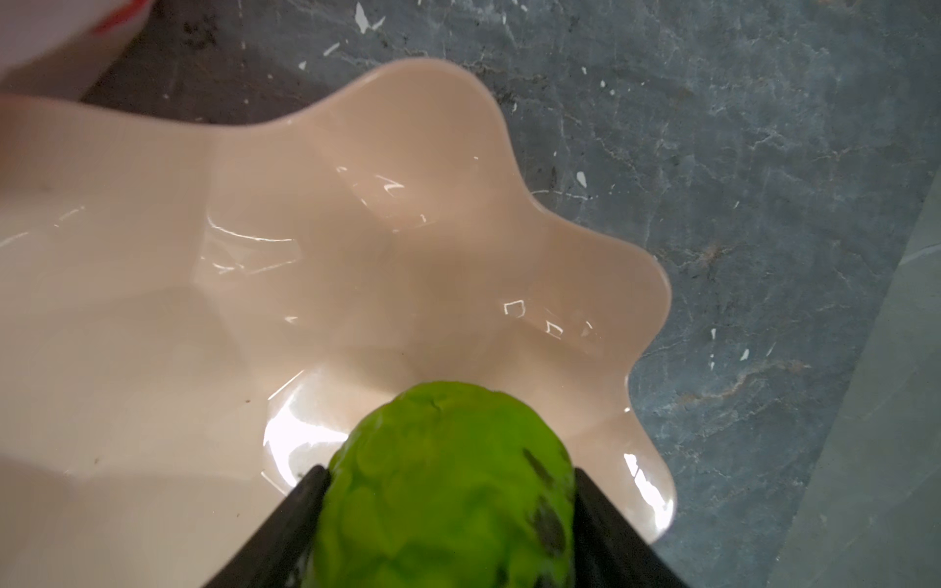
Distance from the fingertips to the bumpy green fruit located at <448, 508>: three centimetres.
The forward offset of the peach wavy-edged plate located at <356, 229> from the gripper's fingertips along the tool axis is five centimetres.
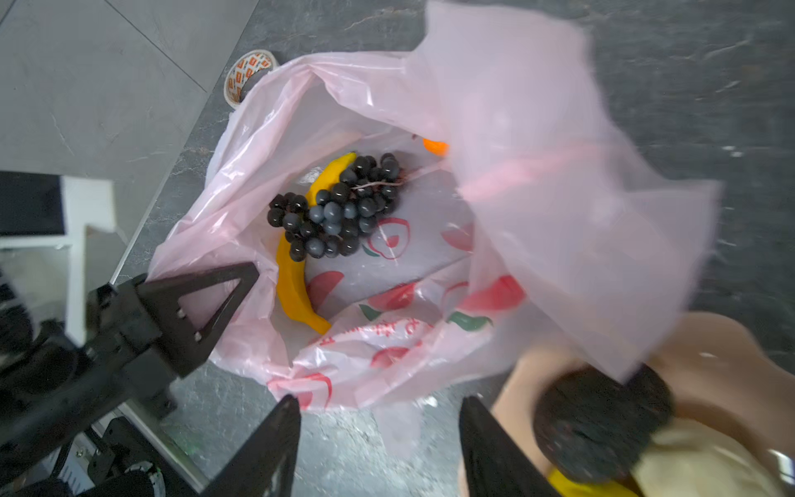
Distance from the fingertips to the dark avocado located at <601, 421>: sixteen centimetres.
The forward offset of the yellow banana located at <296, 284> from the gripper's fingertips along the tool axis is twenty centimetres.
